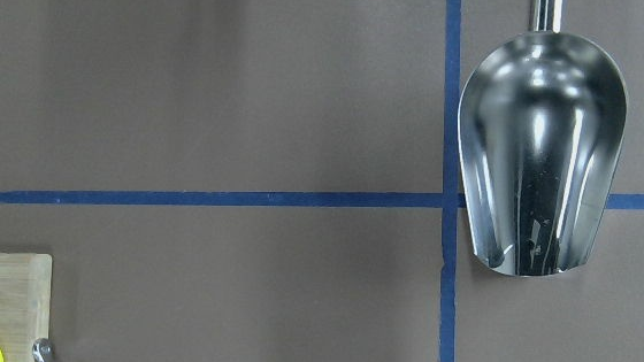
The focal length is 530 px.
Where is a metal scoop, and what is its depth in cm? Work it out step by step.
Pixel: (543, 170)
Edges: (459, 113), (626, 113)
Apparent span = 626 - 459 = 167 px
True span ≈ 9.5 cm
Distance from the camera = focal length · true span / apparent span = 530 · 9.5 / 167 = 30.1 cm
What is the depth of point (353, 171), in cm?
36.8
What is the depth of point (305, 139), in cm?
37.4
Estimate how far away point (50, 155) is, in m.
0.399
